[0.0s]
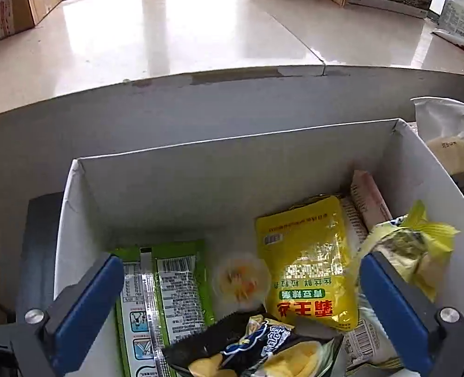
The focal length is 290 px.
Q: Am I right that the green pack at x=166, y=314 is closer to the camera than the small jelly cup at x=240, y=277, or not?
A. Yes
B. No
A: A.
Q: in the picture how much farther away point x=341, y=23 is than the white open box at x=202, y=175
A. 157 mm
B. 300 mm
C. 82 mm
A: A.
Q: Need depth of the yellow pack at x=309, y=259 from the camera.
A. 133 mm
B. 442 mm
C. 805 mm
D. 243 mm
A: D.
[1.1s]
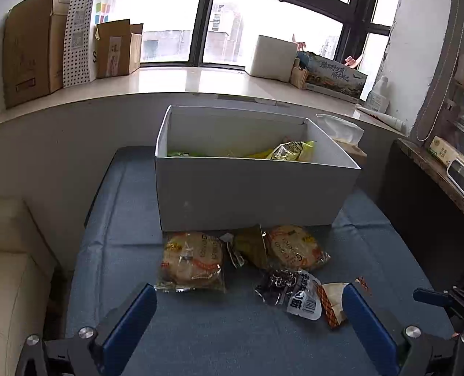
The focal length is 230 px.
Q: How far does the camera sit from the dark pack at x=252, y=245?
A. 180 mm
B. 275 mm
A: B.
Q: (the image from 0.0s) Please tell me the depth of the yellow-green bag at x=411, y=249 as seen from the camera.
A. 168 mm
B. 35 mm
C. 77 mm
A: A.
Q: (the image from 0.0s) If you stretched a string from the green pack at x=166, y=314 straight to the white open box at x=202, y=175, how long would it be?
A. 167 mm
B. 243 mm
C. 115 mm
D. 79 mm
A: C.
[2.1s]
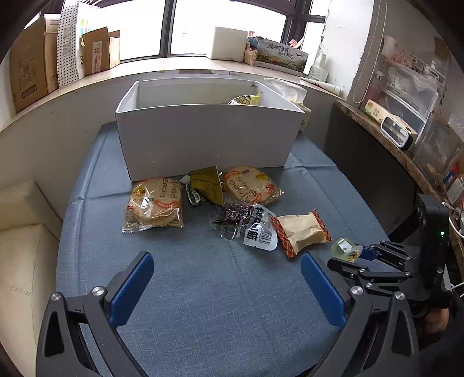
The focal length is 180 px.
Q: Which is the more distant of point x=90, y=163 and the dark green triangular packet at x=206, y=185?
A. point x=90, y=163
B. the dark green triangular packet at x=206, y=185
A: A.
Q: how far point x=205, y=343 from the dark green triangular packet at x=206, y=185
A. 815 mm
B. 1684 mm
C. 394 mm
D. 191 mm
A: D.
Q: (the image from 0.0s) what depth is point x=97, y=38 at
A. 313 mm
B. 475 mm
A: A.
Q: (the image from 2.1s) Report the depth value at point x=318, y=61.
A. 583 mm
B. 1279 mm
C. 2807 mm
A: A.
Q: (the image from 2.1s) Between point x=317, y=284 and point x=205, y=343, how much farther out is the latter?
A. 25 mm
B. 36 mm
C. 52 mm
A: C.
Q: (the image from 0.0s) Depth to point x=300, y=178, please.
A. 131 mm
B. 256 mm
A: B.
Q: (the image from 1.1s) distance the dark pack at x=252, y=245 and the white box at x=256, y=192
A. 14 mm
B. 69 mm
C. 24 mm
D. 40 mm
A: B.
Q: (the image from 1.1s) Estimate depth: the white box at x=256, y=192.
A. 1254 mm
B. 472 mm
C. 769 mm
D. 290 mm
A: D.
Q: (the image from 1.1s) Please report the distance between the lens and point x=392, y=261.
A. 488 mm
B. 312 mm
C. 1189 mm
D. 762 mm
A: B.
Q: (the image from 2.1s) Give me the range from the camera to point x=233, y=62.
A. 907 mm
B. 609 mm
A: B.
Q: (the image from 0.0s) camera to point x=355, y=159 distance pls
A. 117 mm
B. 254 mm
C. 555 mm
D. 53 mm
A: B.
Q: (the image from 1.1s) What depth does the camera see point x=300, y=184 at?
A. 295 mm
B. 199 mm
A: A.
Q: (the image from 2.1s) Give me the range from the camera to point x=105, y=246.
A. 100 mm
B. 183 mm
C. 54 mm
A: B.
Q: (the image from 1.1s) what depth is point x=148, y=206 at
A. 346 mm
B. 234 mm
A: A.
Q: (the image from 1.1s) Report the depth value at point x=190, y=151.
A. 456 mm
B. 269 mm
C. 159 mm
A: A.
